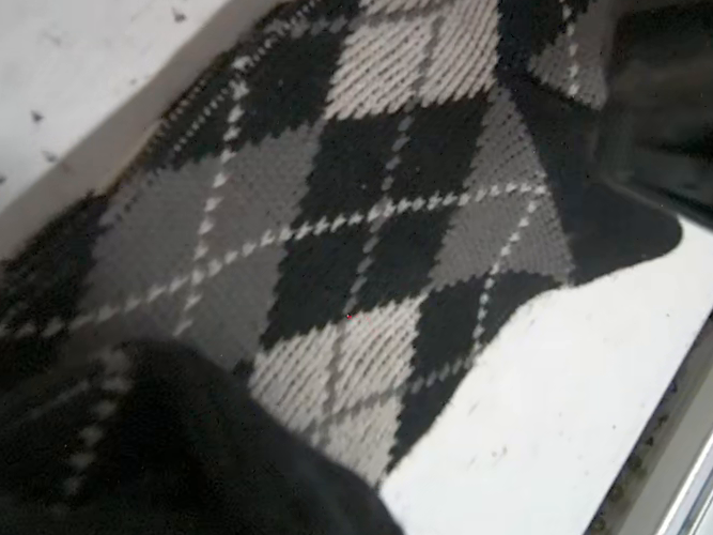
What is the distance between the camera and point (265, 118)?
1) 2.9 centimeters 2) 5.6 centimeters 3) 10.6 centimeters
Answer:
3) 10.6 centimeters
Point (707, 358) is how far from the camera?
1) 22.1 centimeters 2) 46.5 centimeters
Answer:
1) 22.1 centimeters
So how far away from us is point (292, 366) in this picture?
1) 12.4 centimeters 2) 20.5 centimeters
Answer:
1) 12.4 centimeters
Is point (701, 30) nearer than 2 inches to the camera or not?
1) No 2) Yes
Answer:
1) No
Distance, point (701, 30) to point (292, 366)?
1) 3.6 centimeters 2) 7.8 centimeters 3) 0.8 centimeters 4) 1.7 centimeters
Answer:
2) 7.8 centimeters
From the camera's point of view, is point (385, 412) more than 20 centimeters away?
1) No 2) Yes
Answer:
1) No
